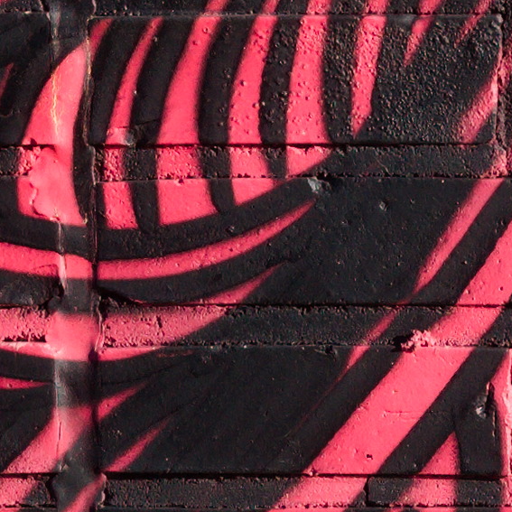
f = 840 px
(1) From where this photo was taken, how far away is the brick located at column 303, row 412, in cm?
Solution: 44
